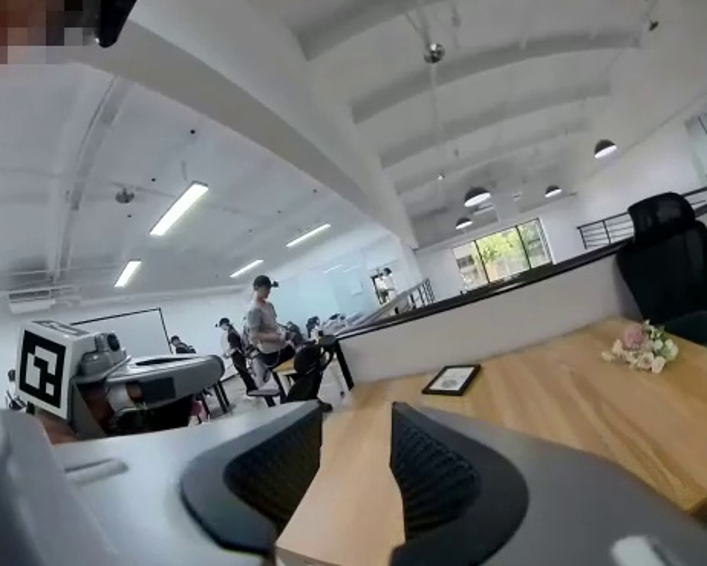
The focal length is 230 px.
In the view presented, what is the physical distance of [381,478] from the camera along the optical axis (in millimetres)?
413

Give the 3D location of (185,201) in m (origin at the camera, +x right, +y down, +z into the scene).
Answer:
(-1.922, -0.967, 2.269)

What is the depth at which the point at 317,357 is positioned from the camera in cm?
104.2

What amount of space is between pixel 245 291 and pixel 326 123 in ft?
19.23

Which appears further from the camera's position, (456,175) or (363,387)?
(456,175)

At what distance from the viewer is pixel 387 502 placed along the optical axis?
33.7cm

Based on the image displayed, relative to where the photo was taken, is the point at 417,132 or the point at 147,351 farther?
the point at 417,132

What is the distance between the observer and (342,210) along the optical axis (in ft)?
18.57

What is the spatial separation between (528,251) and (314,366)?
6762mm

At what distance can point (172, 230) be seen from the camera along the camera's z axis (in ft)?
12.70

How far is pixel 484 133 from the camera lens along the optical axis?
384.2 cm

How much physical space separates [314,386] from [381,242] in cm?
502.4

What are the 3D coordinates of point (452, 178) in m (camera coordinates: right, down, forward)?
(2.441, -2.628, 5.282)

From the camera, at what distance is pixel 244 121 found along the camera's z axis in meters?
0.98

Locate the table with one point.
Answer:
[585,409]

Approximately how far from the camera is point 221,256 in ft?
19.17

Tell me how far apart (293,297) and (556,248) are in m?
7.34

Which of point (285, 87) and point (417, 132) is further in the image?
point (417, 132)
